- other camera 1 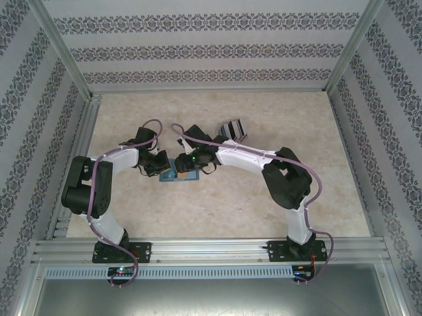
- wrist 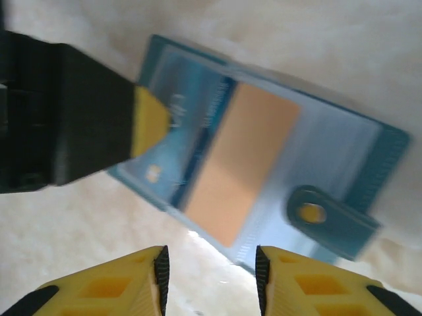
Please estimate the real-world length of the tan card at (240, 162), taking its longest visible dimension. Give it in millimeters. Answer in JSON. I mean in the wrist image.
{"value_mm": 87}

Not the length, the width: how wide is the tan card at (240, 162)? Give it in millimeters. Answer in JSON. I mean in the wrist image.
{"value_mm": 36}

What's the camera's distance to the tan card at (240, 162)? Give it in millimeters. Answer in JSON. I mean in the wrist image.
{"value_mm": 142}

